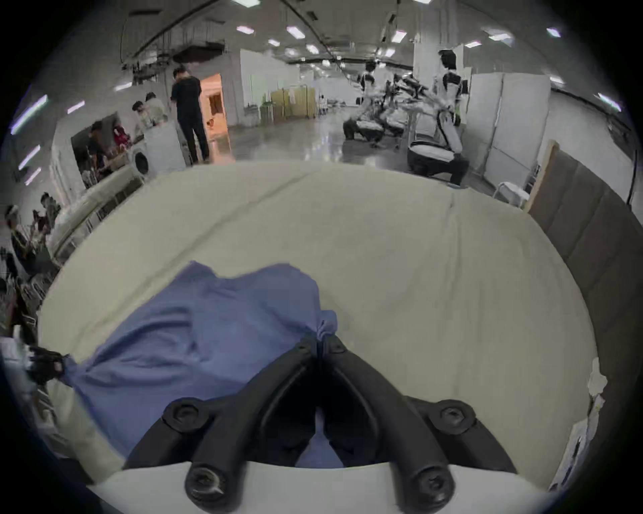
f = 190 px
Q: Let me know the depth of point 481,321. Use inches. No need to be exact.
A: About 8 inches from the camera.
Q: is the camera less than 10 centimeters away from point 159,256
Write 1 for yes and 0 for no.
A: 0
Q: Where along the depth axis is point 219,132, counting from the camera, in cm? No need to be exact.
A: About 543 centimeters from the camera.
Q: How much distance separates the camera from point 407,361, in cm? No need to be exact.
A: 19 centimeters, roughly.
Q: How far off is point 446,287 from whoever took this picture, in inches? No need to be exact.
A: 10 inches.
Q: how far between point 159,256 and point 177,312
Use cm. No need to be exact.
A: Roughly 23 centimeters in a straight line.
